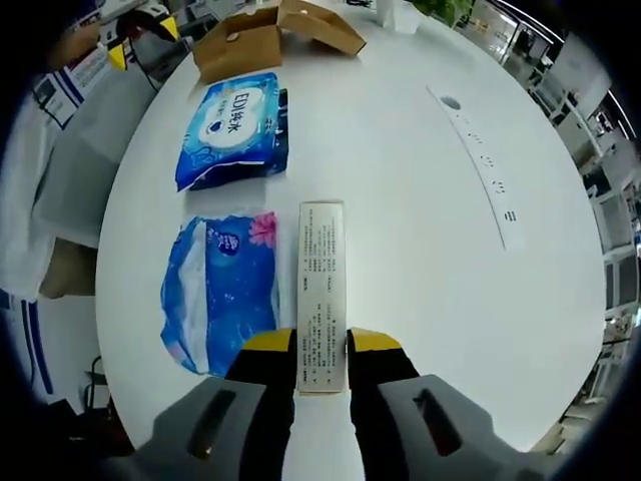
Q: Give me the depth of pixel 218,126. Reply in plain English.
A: The camera is 18.9 centimetres from pixel 218,126.
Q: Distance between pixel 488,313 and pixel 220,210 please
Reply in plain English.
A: Straight line: 30.3 centimetres.
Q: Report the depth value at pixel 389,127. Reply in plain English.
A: Approximately 23.1 centimetres.
